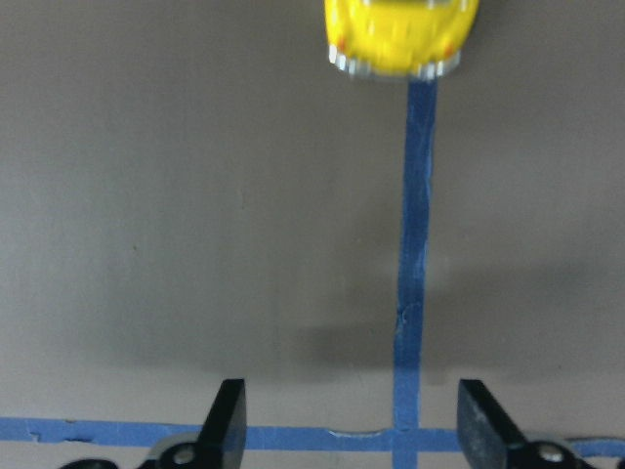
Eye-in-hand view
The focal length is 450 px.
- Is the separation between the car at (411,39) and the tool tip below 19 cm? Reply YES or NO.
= YES
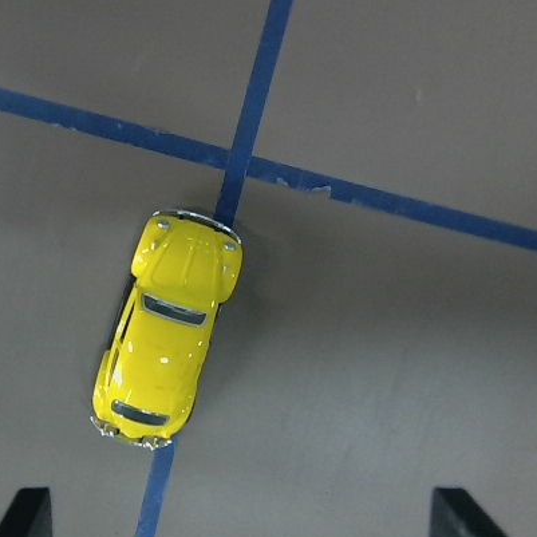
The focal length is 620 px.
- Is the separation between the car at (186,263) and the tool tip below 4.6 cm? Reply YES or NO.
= NO
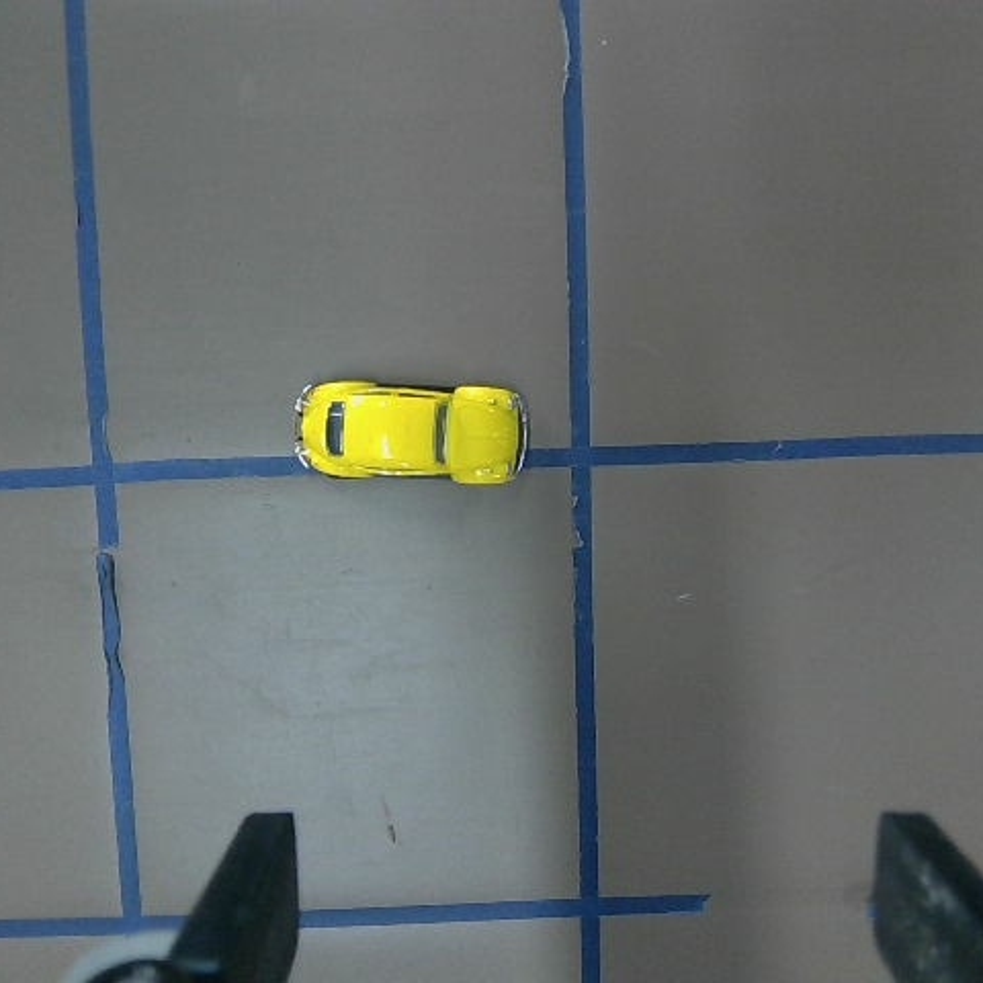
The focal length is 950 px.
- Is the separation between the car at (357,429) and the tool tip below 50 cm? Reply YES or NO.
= YES
